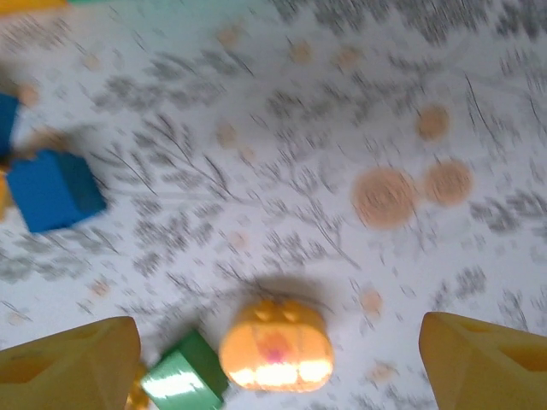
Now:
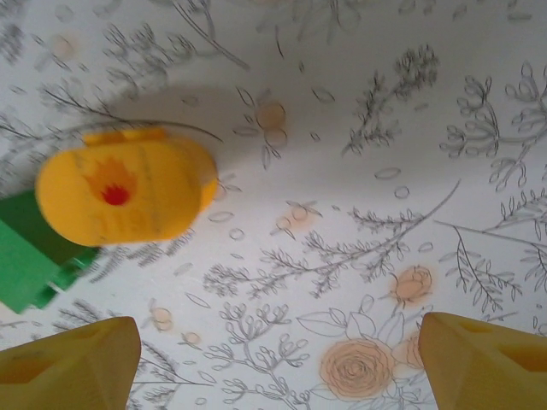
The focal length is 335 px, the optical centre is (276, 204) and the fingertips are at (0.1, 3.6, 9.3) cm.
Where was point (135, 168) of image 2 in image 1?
[292, 341]
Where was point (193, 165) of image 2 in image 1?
[328, 341]
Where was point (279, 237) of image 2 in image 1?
[366, 386]
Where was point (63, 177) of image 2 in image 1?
[243, 341]
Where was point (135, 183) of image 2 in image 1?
[290, 350]
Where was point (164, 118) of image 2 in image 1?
[297, 293]
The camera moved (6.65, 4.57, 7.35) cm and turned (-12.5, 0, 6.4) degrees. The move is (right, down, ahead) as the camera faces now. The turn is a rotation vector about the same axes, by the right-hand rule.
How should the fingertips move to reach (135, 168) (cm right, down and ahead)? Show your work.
In image 1: (292, 341)
Lens distortion: small
Corrected for the turn = (292, 341) rotated by (12.5, 0, -6.4) degrees = (301, 259)
Parallax in x = 301 - 135 = 166 px
Pixels from centre = 301 - 276 = 25 px
Depth = (focal length · move right - pixels from centre · move ahead) / parallax = (335 · 6.65 - 25 · 7.35) / 166 = (2227.75 - 183.75) / 166 = 2044 / 166 = 12.3 cm
Right of the camera = (x - centre x) · depth / focal length = (135 - 276) · 12.3 / 335 = -5.2 cm
Down from the camera = (y - centre y) · depth / focal length = (168 - 204) · 12.3 / 335 = -1.3 cm
Offset = (right, down, depth) - fingertips = (-5.2, -1.3, 12.3) - (0.1, 3.6, 9.3) = (-5.3, -4.9, 3.0) cm
Between the fingers? no
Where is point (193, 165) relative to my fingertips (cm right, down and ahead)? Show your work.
In image 1: (328, 341)
Lens distortion: small
Corrected for the turn = (328, 341) rotated by (12.5, 0, -6.4) degrees = (335, 256)
Parallax in x = 335 - 193 = 142 px
Pixels from centre = 335 - 276 = 59 px
Depth = (focal length · move right - pixels from centre · move ahead) / parallax = (335 · 6.65 - 59 · 7.35) / 142 = (2227.75 - 433.65) / 142 = 1794.1 / 142 = 12.6 cm
Right of the camera = (x - centre x) · depth / focal length = (193 - 276) · 12.6 / 335 = -3.1 cm
Down from the camera = (y - centre y) · depth / focal length = (165 - 204) · 12.6 / 335 = -1.5 cm
Offset = (right, down, depth) - fingertips = (-3.1, -1.5, 12.6) - (0.1, 3.6, 9.3) = (-3.2, -5.1, 3.3) cm
Between the fingers? no
